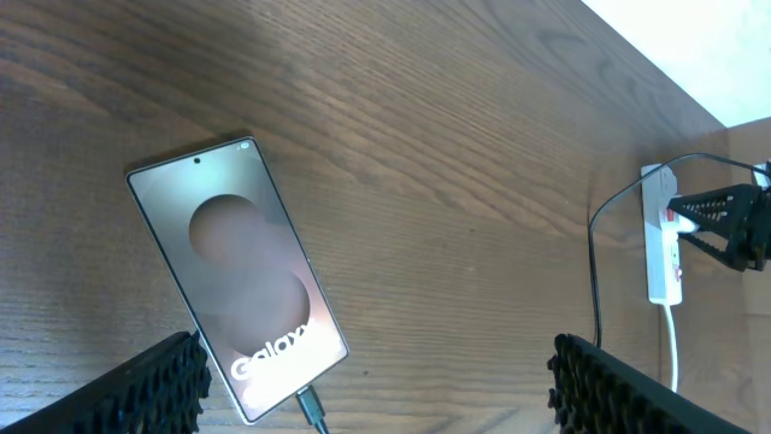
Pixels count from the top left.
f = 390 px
Query: Is the separation between the phone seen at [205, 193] and the tool tip below 8.3 centimeters?
Result: No
